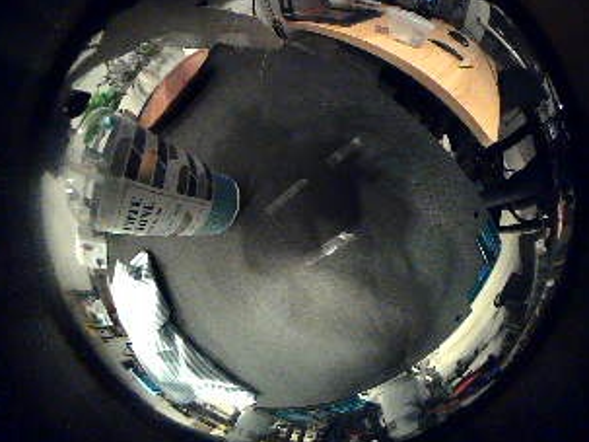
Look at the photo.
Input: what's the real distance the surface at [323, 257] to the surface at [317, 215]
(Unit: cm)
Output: About 4.0 cm.
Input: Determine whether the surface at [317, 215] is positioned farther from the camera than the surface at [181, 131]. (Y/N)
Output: N.
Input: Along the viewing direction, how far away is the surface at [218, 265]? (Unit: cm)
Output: About 15.8 cm.
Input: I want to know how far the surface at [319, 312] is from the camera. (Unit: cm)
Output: About 13.2 cm.
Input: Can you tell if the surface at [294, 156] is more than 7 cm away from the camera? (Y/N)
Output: Y.
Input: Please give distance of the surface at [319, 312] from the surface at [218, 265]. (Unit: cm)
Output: About 11.7 cm.
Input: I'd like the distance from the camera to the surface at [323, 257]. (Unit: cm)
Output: About 13.3 cm.
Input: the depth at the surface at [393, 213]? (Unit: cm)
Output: About 11.9 cm.
